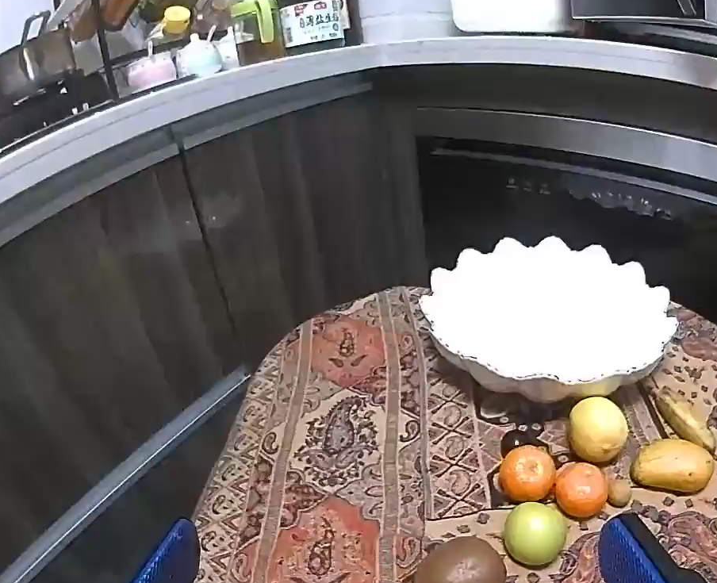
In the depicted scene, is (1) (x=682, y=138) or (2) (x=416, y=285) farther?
(2) (x=416, y=285)

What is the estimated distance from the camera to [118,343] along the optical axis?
517 mm

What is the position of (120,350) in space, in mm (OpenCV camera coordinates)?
(-279, 58, 522)

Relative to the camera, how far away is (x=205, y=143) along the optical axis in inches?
21.90

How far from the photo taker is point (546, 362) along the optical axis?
19.82 inches

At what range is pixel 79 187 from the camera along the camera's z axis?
17.52 inches

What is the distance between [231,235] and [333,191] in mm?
199

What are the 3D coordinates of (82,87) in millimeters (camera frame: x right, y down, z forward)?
(-424, -331, 620)

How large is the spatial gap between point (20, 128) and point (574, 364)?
2.631 ft

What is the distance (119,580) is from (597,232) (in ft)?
2.40

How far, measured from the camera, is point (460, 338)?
551mm

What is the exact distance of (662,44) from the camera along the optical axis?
2.149ft

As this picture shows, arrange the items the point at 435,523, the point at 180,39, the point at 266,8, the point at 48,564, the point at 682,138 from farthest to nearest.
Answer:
the point at 180,39 > the point at 266,8 > the point at 682,138 > the point at 48,564 > the point at 435,523

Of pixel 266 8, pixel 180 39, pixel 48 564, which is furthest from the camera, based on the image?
pixel 180 39

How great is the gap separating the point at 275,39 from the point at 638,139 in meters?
0.58

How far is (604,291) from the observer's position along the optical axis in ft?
1.85

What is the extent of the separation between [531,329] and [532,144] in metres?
0.29

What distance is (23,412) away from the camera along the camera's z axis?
42.6 cm

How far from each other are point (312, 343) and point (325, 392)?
9.8 cm

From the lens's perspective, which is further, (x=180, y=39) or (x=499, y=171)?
(x=180, y=39)

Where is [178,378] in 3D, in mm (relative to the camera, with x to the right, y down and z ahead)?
(-236, 106, 597)

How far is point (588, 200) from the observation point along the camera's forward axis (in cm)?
65.2

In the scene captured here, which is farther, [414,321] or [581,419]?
[414,321]
